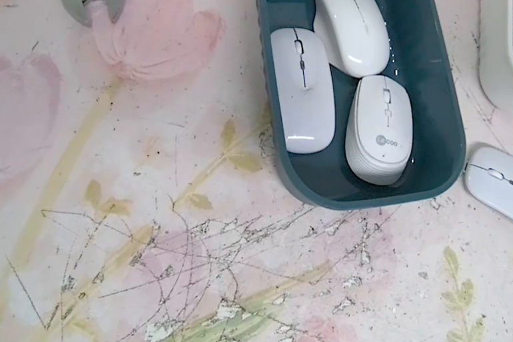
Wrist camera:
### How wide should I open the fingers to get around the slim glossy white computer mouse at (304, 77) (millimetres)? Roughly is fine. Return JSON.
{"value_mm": 49}

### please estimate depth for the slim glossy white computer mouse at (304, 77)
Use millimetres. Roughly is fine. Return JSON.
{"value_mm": 397}

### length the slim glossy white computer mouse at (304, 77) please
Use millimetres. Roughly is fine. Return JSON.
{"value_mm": 108}

